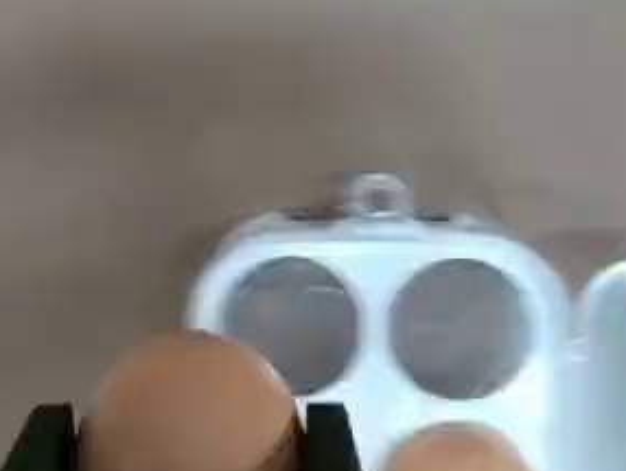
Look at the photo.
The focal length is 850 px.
> What's the z-distance of the orange-brown egg at pixel (189,452) from the camera, in meters? Use a full sentence.
The depth of the orange-brown egg at pixel (189,452) is 0.14 metres.
> Checking: how far is the surface at (537,207) from my camera right now, in meters? Use a full sentence.
Looking through the camera, the surface at (537,207) is about 0.26 metres away.
> What's the camera depth reading for the surface at (403,253), in meters? Use a full sentence.
The image puts the surface at (403,253) at a depth of 0.23 metres.
> How far does the camera sit from the surface at (224,150), in meters? Use a full sentence.
Measured from the camera, the surface at (224,150) is 0.25 metres away.
